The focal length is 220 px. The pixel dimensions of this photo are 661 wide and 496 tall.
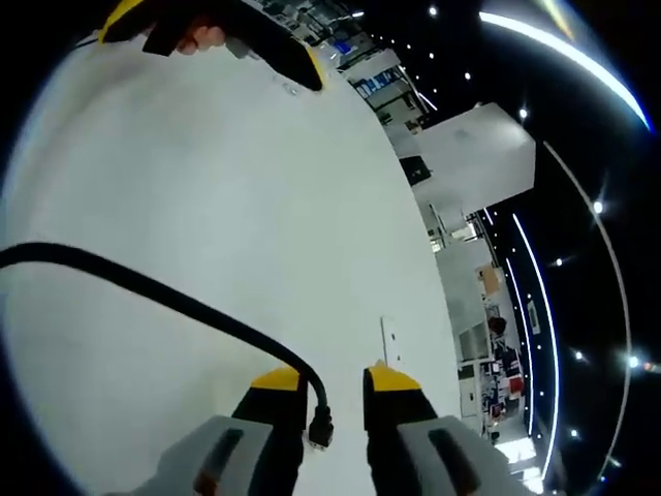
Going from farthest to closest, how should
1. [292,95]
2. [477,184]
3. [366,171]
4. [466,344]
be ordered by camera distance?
[477,184] → [466,344] → [366,171] → [292,95]

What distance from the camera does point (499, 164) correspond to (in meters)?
1.956

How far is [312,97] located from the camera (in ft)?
1.339

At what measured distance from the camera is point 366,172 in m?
0.478

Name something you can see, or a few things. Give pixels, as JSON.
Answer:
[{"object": "plug", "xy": [321, 426]}]

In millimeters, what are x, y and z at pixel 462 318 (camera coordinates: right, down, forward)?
(647, 289, 942)

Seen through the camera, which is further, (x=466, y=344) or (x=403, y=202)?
(x=466, y=344)

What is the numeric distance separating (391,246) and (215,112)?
378 millimetres

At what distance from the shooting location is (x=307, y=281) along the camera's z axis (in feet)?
0.650

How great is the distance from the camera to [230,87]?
191 millimetres

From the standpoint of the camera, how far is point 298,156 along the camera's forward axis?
0.262m

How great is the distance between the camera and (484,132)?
6.440 feet

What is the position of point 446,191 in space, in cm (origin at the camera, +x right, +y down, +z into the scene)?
(145.9, -90.4, 246.3)

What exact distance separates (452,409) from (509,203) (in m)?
5.325

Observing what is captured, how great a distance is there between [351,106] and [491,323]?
118.18 inches

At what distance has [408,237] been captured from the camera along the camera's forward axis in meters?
0.580

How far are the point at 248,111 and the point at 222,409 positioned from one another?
29.8 cm

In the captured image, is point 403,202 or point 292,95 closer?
point 292,95
